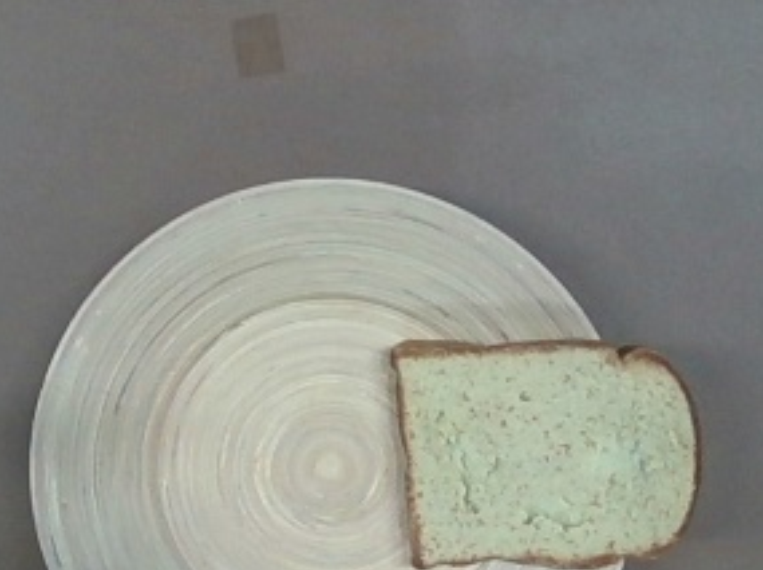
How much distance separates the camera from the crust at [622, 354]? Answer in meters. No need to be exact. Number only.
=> 0.48
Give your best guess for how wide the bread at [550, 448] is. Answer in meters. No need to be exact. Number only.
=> 0.14
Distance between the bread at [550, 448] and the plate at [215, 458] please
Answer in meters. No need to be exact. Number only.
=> 0.17
